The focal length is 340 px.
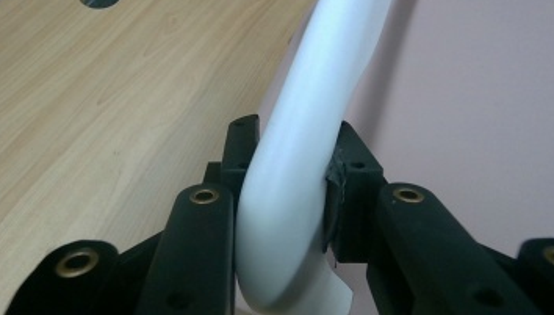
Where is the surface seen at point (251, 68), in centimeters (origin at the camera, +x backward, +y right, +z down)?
(-38.6, -3.0, -10.2)

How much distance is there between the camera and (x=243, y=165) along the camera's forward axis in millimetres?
93

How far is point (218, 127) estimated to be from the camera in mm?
351

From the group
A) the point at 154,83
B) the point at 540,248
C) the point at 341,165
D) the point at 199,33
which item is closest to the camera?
the point at 540,248

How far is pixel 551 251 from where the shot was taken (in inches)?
2.60

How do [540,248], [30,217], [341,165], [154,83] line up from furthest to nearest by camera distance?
[154,83], [30,217], [341,165], [540,248]

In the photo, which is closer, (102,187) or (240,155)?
(240,155)

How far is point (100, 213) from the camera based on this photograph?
300 millimetres

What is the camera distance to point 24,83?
33.9 centimetres

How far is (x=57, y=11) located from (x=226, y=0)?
0.648 feet

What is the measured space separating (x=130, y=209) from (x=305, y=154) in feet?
0.864

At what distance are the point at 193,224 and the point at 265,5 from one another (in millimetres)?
413

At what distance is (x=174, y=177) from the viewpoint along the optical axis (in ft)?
1.062

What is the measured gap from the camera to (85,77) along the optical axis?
35.3 cm

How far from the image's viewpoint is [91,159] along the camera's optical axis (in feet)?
1.045

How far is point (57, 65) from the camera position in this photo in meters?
0.353

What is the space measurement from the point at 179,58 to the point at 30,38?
0.164 meters

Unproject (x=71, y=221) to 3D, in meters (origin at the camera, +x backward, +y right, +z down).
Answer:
(-0.294, -0.182, 0.057)

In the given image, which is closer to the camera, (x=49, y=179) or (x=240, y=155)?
(x=240, y=155)

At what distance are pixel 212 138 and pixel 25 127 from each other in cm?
18.1

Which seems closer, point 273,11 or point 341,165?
point 341,165

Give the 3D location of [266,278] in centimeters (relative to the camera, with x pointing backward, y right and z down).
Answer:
(-8.6, -0.3, 3.0)

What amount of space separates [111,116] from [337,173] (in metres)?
0.312
